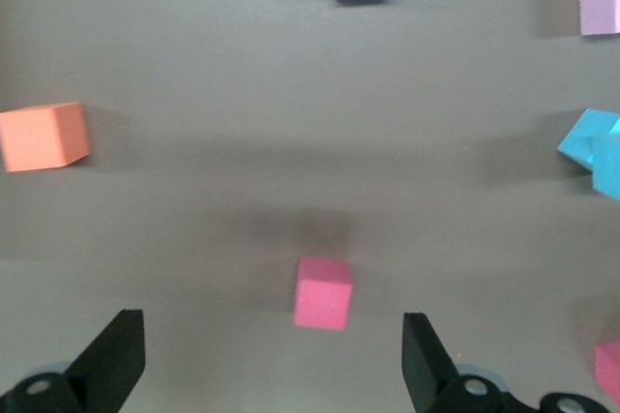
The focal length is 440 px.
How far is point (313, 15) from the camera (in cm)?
48.8
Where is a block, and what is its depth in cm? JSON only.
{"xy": [41, 136], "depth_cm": 45.0}
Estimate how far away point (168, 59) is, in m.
0.496
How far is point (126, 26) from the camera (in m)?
0.487
